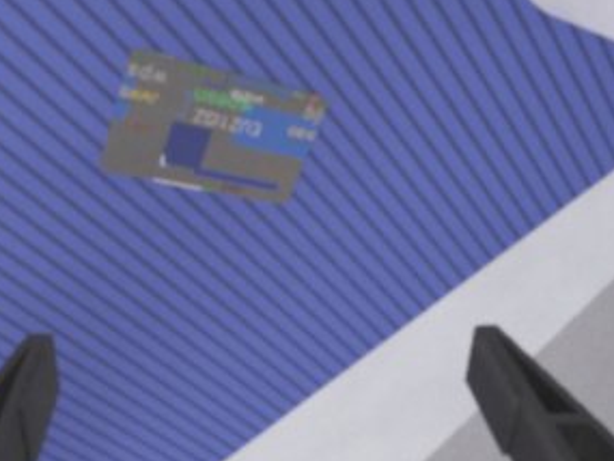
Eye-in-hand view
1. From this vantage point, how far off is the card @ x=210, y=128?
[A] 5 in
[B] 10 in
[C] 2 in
B
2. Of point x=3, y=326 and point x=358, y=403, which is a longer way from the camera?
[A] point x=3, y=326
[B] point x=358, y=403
B
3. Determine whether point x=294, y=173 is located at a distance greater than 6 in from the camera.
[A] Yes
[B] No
A
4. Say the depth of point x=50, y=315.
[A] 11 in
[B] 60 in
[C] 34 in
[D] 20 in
A
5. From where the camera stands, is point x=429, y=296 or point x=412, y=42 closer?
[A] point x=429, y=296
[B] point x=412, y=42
B
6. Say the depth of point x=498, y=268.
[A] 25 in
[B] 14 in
B
